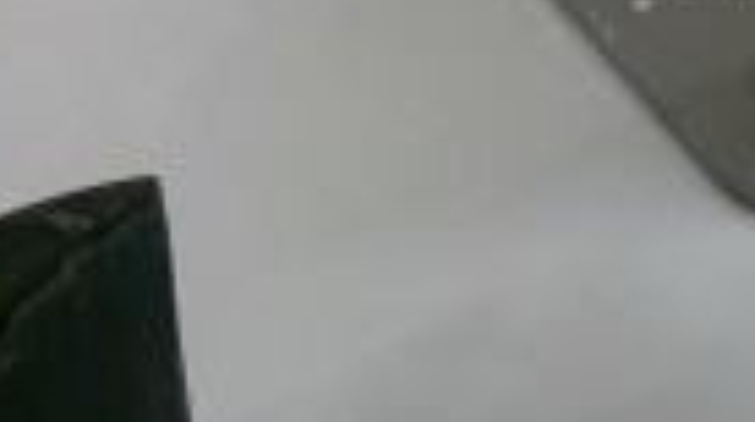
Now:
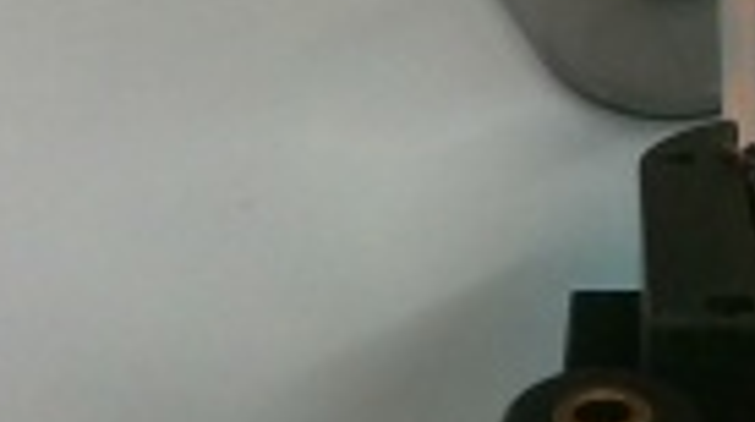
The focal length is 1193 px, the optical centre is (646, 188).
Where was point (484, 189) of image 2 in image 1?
[676, 281]
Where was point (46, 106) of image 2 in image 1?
[321, 239]
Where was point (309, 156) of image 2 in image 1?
[533, 264]
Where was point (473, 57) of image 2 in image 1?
[654, 179]
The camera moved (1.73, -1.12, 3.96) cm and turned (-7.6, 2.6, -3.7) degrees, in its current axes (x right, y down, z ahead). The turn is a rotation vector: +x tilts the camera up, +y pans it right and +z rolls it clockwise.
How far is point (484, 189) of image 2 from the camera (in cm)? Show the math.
In image 1: (676, 281)
Lens distortion: small
Without the rotation = (676, 281) rotated by (7.6, -2.6, 3.7) degrees = (621, 123)
Disparity in x = 621 - 484 = 137 px
Pixels from centre = 621 - 646 = -25 px
Depth = (focal length × move right - pixels from centre × move ahead) / disparity = (1193 × 1.73 - (-25) × 3.96) / 137 = (2063.89 - (-99)) / 137 = 2162.89 / 137 = 15.8 cm
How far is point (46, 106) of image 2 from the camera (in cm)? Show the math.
In image 1: (321, 239)
Lens distortion: small
Without the rotation = (321, 239) rotated by (7.6, -2.6, 3.7) degrees = (263, 57)
Disparity in x = 263 - 46 = 217 px
Pixels from centre = 263 - 646 = -383 px
Depth = (focal length × move right - pixels from centre × move ahead) / disparity = (1193 × 1.73 - (-383) × 3.96) / 217 = (2063.89 - (-1516.68)) / 217 = 3580.57 / 217 = 16.5 cm
